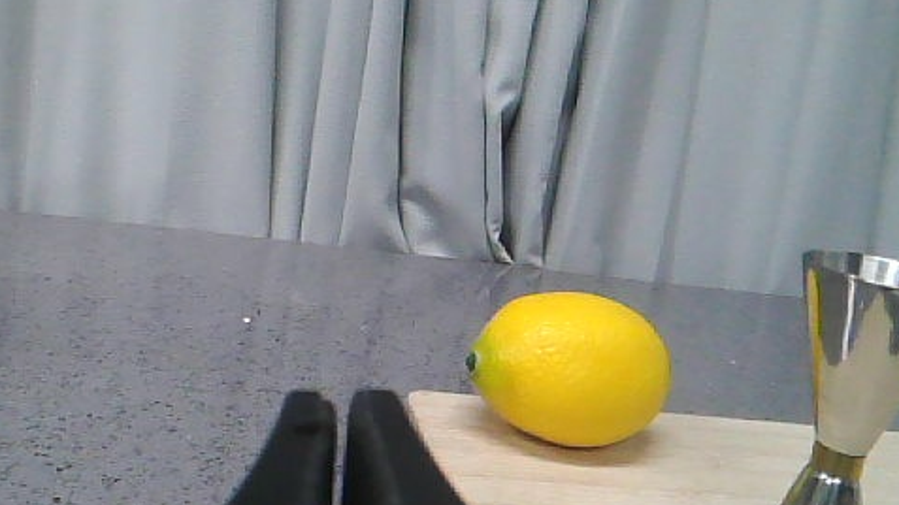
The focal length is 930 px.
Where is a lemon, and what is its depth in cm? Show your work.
Position in the image: (570, 368)
Edge pixels: (468, 370), (671, 370)
Span in the image = 671 - 468 = 203 px
Actual span ≈ 8.6 cm
Depth = focal length * actual span / span in the image = 930 * 8.6 / 203 = 39.4 cm
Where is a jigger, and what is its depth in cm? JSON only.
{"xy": [847, 447], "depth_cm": 29.4}
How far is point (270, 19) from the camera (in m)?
0.732
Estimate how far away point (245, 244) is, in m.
0.727
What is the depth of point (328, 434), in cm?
10.0
